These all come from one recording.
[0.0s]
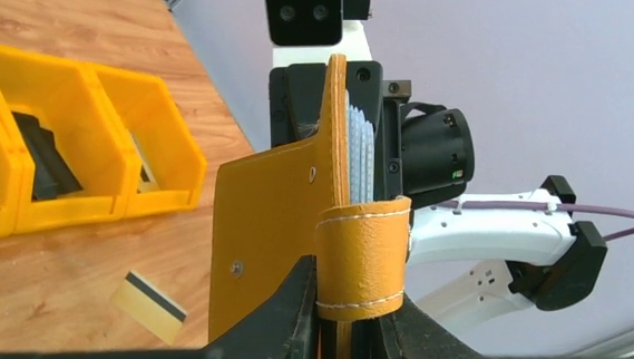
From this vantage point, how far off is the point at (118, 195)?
21.3 inches
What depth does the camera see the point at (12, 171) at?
16.9 inches
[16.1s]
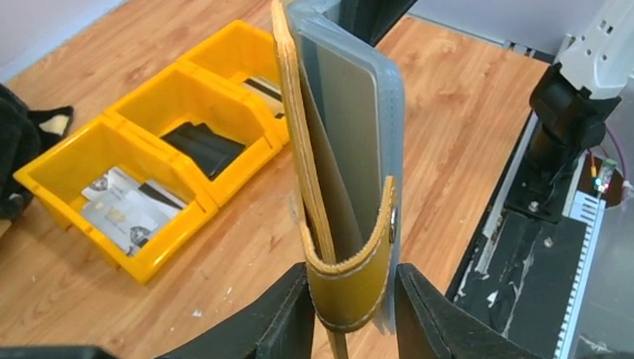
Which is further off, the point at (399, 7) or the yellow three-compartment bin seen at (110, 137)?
The yellow three-compartment bin seen at (110, 137)
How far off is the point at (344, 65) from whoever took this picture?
5.5 inches
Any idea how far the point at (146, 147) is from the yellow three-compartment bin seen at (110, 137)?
2.7 inches
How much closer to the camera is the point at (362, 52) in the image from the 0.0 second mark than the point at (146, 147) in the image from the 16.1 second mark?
11.1 inches
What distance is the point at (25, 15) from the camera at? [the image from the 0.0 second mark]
26.0 inches
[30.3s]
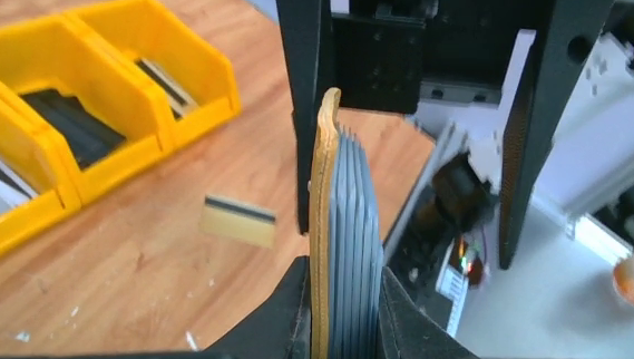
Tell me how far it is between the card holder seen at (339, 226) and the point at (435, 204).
21.2 inches
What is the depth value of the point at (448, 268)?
26.0 inches
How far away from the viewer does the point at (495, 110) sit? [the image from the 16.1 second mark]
27.8 inches
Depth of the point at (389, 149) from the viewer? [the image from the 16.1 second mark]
5.3 inches
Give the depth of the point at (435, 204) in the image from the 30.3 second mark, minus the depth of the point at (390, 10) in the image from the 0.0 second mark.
-9.6 inches
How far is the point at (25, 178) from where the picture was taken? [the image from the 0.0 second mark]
17.3 inches
